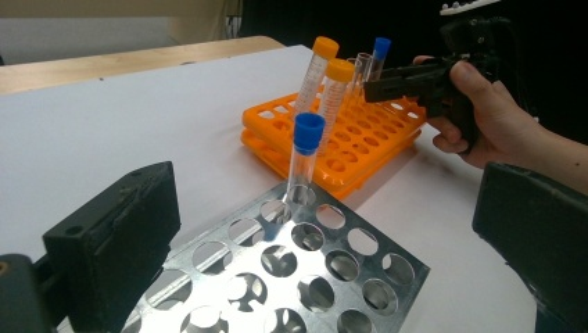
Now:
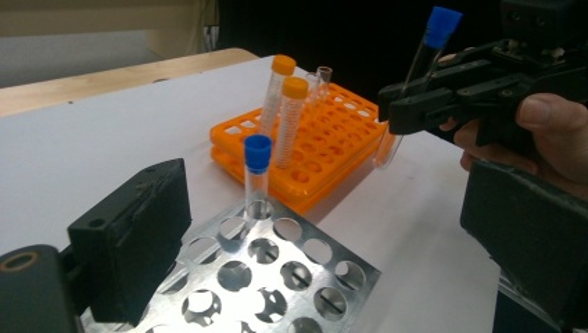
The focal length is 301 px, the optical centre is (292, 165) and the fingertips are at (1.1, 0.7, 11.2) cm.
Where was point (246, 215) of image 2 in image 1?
[287, 199]
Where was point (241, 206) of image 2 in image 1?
[282, 189]
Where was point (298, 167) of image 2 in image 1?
[334, 155]
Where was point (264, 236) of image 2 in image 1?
[307, 222]
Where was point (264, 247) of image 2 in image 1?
[307, 233]
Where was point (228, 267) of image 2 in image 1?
[269, 251]
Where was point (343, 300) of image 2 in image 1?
[392, 294]
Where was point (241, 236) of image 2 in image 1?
[282, 220]
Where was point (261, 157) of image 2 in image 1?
[312, 136]
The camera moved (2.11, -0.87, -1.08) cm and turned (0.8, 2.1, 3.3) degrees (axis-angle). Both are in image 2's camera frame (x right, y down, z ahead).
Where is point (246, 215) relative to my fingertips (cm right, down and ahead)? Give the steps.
Match in image 1: (287, 199)
Lens distortion: small
Without the rotation = (287, 199) rotated by (-0.8, -2.1, -3.3) degrees = (278, 204)
Parallax in x = 278 - 246 = 32 px
Pixels from centre = 278 - 292 = -14 px
Depth = (focal length * move right - pixels from centre * move ahead) / parallax = (301 * 2.11 - (-14) * (-1.08)) / 32 = (635.11 - 15.12) / 32 = 619.99 / 32 = 19.4 cm
Right of the camera = (x - centre x) * depth / focal length = (246 - 292) * 19.4 / 301 = -3.0 cm
Down from the camera = (y - centre y) * depth / focal length = (215 - 165) * 19.4 / 301 = 3.2 cm
Offset = (right, down, depth) - fingertips = (-3.0, 3.2, 19.4) - (1.1, 0.7, 11.2) = (-4.1, 2.5, 8.2) cm
Between the fingers? no
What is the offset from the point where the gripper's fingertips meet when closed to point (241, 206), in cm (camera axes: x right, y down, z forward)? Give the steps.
Match in image 1: (282, 189)
Lens distortion: small
Without the rotation = (282, 189) rotated by (-0.8, -2.1, -3.3) degrees = (272, 194)
Parallax in x = 272 - 241 = 31 px
Pixels from centre = 272 - 292 = -20 px
Depth = (focal length * move right - pixels from centre * move ahead) / parallax = (301 * 2.11 - (-20) * (-1.08)) / 31 = (635.11 - 21.6) / 31 = 613.51 / 31 = 19.8 cm
Right of the camera = (x - centre x) * depth / focal length = (241 - 292) * 19.8 / 301 = -3.4 cm
Down from the camera = (y - centre y) * depth / focal length = (206 - 165) * 19.8 / 301 = 2.7 cm
Offset = (right, down, depth) - fingertips = (-3.4, 2.7, 19.8) - (1.1, 0.7, 11.2) = (-4.5, 2.0, 8.6) cm
Between the fingers? no
